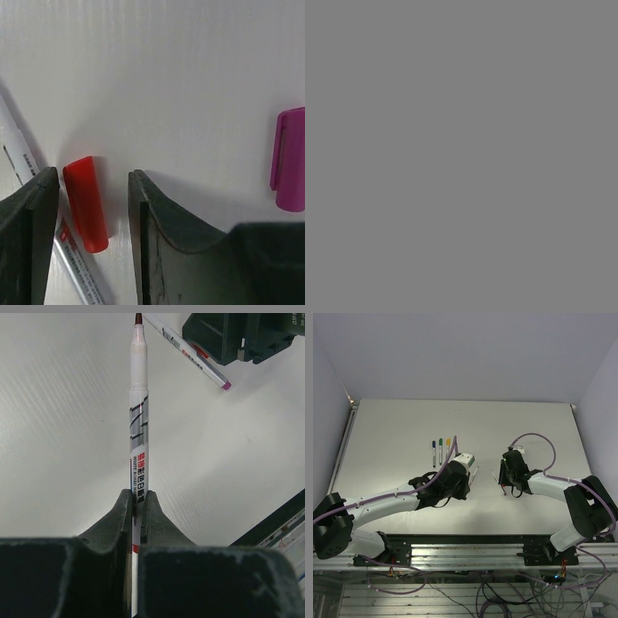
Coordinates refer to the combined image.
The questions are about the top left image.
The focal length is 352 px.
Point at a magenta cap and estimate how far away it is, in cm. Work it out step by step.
Location: (296, 158)
Opposite edges: (284, 209), (301, 107)
Span in pixels = √((301 − 284)² + (209 − 107)²) = 103 px
Real span ≈ 4.1 cm
Distance from the camera = focal length × real span ÷ span in pixels = 352 × 4.1 ÷ 103 = 14.0 cm
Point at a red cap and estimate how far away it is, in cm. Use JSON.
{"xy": [86, 216], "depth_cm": 14.9}
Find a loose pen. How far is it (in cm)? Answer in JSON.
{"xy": [15, 149], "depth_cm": 15.4}
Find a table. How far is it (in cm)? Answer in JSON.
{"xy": [216, 11], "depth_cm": 13.5}
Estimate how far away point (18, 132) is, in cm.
15.3
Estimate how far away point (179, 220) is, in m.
0.089
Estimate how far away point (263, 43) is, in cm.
13.4
